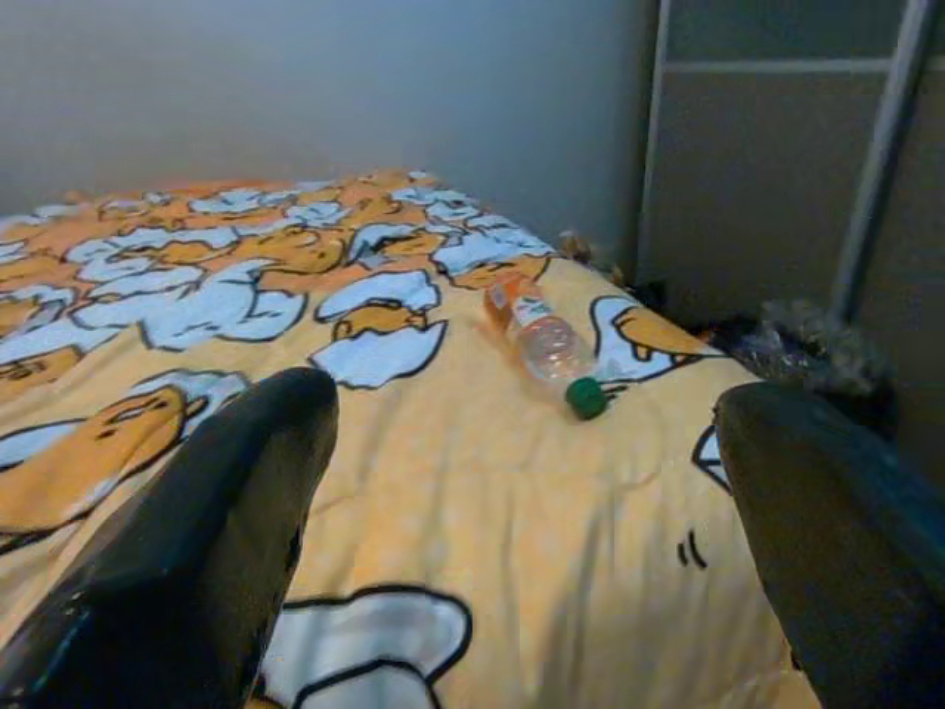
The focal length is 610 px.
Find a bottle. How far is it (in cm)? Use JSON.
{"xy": [555, 353], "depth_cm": 50.7}
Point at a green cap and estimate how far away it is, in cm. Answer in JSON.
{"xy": [585, 398], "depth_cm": 45.6}
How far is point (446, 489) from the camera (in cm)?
39.8
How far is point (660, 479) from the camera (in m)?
0.409
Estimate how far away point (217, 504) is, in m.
0.063
